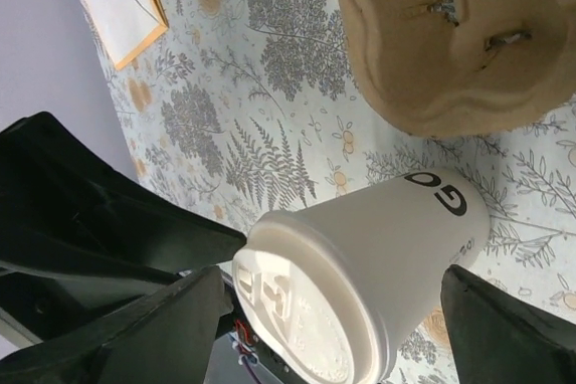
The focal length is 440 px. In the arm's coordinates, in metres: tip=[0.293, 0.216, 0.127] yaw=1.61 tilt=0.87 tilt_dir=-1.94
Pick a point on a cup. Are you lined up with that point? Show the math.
Cup: at (342, 261)
Where the gripper would land if it went straight down: (511, 162)
Offset right in the image ≈ -0.008 m
Offset up in the image ≈ -0.009 m
Image right, in the arm's axes = (cos(yaw), sin(yaw)) = (cos(1.61), sin(1.61)) = (-0.039, 0.999)
Image up, in the arm's axes = (-sin(yaw), cos(yaw)) = (-0.999, -0.039)
Move = offset right × image right + offset up × image up = -0.008 × (-0.039, 0.999) + (-0.009) × (-0.999, -0.039) = (0.009, -0.008) m
Target = tip + move = (0.293, 0.216) + (0.009, -0.008) = (0.302, 0.208) m
Length of the move = √(0.009² + (-0.008)²) = 0.012 m
Lined up (within 0.02 m)? 0.012 < 0.02, so yes
